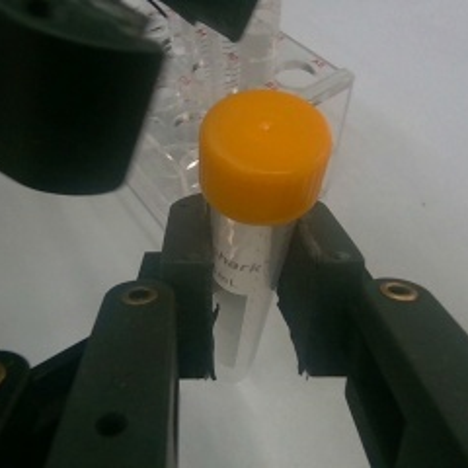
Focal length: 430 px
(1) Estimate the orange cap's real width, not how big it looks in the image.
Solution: 1.7cm
